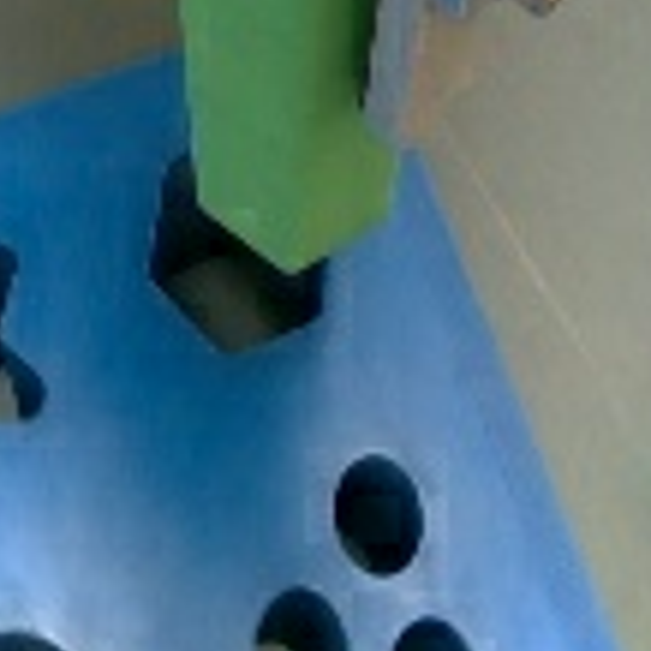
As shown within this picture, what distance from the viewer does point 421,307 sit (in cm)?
21.4

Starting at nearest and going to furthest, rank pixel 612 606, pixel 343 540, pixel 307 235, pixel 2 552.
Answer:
1. pixel 307 235
2. pixel 2 552
3. pixel 343 540
4. pixel 612 606

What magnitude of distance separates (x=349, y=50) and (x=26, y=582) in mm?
102

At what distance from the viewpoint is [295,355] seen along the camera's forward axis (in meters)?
0.206

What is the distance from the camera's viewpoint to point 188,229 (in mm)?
242

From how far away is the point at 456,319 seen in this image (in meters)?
0.215

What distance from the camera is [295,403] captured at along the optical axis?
20.3 cm

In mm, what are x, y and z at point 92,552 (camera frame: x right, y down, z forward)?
(-46, 33, 186)

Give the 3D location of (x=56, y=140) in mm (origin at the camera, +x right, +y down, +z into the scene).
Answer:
(-63, -32, 211)

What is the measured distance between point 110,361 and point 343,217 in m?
0.062

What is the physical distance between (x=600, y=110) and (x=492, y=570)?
0.477ft

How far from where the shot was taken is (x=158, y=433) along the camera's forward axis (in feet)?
0.641

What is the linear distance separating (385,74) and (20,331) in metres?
0.102

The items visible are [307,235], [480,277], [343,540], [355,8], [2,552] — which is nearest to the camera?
[355,8]

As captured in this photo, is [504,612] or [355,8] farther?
[504,612]

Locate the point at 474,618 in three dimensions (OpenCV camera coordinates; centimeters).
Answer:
(2.9, 4.3, 19.6)

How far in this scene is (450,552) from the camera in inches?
7.84

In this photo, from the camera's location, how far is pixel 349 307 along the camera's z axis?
21.1 cm

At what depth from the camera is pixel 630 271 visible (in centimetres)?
28.6

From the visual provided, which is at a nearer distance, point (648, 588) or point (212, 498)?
point (212, 498)

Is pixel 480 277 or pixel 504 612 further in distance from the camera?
pixel 480 277

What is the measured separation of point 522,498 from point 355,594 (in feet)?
0.130

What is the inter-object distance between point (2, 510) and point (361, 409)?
7.5 centimetres
